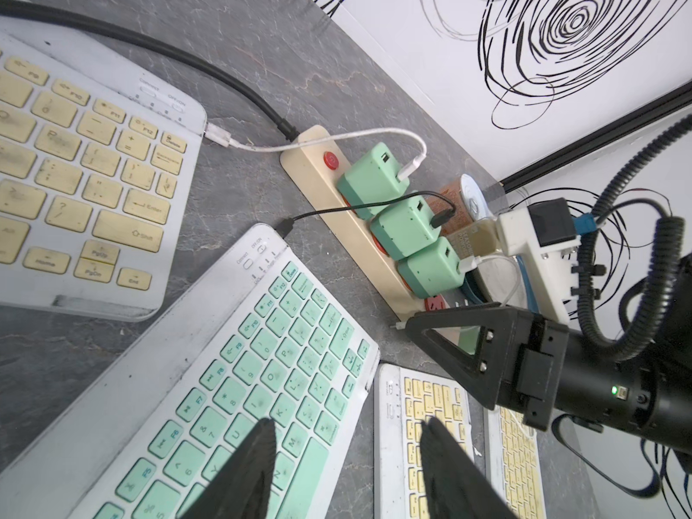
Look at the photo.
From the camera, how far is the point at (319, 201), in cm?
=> around 25.4 cm
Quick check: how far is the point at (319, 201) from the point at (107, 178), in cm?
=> around 14.2 cm
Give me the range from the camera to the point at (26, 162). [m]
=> around 0.139 m
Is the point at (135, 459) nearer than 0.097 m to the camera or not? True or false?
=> false
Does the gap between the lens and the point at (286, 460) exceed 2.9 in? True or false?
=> true
